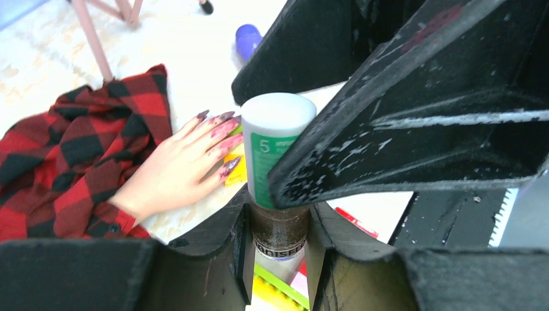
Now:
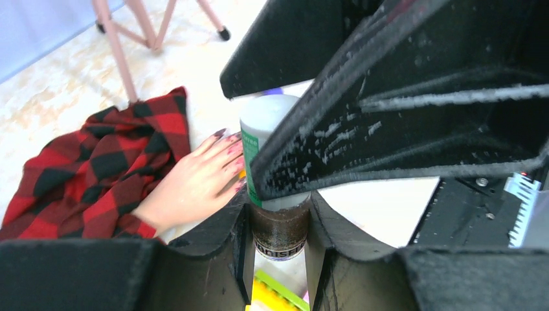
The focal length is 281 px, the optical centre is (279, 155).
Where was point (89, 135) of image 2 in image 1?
[59, 116]
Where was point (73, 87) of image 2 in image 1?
[40, 63]
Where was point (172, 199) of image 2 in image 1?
[152, 186]
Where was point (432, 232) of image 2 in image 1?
[420, 216]
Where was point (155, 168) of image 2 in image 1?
[133, 153]
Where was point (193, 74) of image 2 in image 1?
[174, 51]
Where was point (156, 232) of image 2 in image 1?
[136, 221]
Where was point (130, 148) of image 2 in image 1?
[105, 131]
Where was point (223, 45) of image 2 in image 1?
[205, 18]
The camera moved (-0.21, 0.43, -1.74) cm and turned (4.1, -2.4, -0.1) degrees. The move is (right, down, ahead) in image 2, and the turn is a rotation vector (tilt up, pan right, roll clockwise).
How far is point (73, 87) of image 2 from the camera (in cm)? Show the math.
In image 1: (40, 63)
Lens distortion: small
Without the rotation = (40, 63) rotated by (-4.1, 2.4, 0.1) degrees = (64, 87)
Parallax in x = 64 − 73 = -9 px, too small to triangulate
Depth by eye ≈ 49.2 cm
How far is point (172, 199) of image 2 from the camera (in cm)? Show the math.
In image 1: (152, 186)
Lens distortion: small
Without the rotation = (152, 186) rotated by (-4.1, 2.4, 0.1) degrees = (165, 206)
Parallax in x = 165 − 172 = -7 px, too small to triangulate
Depth by eye ≈ 34.3 cm
